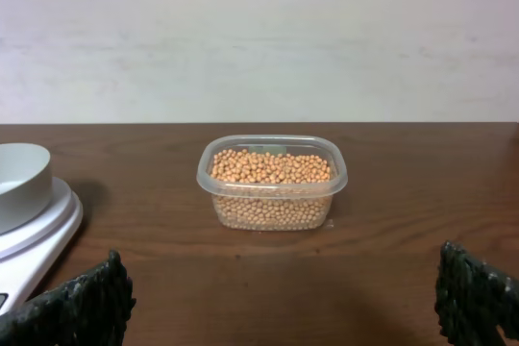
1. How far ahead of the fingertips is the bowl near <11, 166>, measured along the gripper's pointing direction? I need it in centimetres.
About 22.3cm.
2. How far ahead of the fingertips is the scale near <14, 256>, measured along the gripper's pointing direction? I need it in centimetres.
About 14.6cm.
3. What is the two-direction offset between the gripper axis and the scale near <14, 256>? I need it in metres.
You'd move 0.235m left and 0.112m down.
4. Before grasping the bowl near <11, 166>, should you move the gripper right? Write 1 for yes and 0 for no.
0
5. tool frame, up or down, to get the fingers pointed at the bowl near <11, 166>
The gripper should go down.
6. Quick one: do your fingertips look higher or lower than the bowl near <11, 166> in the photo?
In the photo, the fingertips appear lower than the bowl near <11, 166>.
